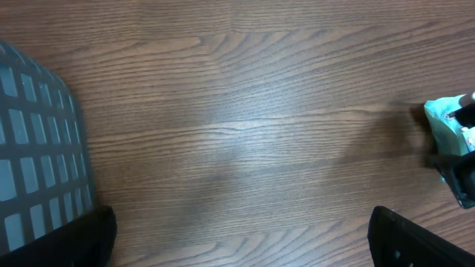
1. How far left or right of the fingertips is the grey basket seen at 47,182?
Laterally, the grey basket seen at 47,182 lies away from the gripper tips by 0.162 metres to the left.
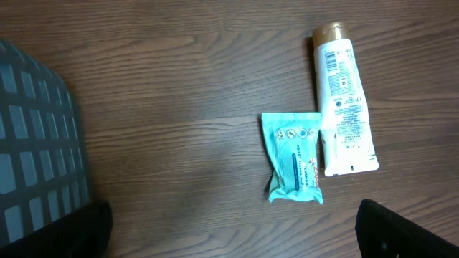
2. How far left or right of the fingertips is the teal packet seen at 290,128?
Laterally, the teal packet seen at 290,128 lies away from the gripper tips by 0.084 metres to the right.
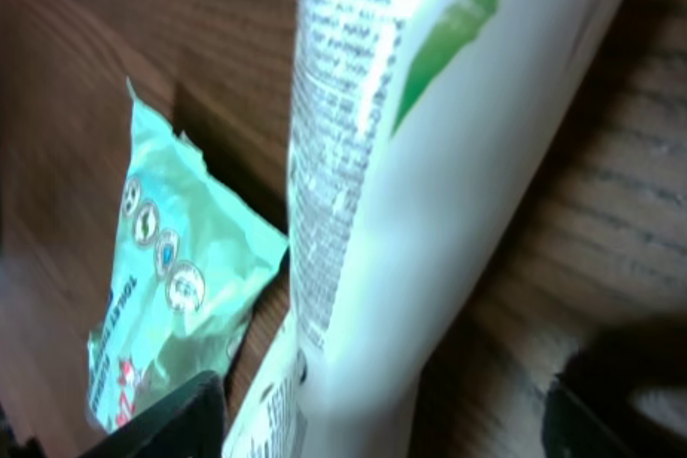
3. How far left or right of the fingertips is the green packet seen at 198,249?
Laterally, the green packet seen at 198,249 lies away from the gripper tips by 0.051 metres to the left.
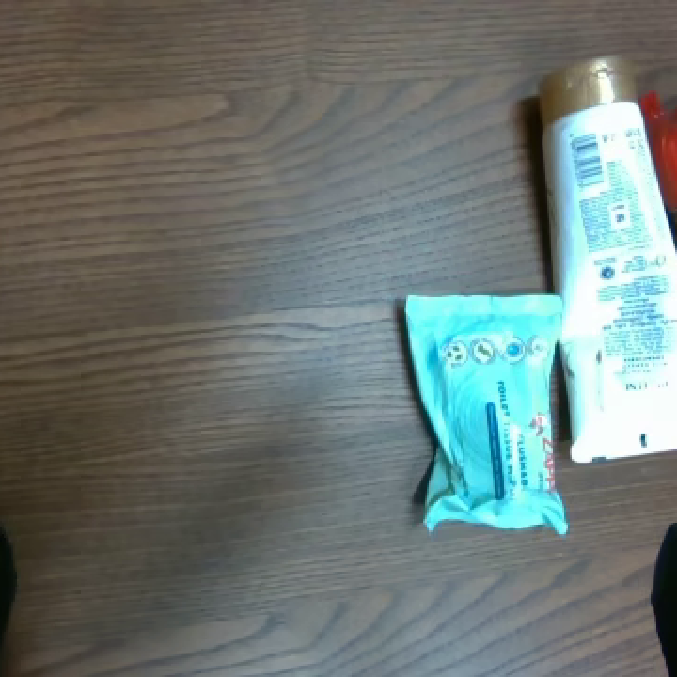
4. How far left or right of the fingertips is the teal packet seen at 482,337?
Laterally, the teal packet seen at 482,337 lies away from the gripper tips by 0.083 metres to the right.
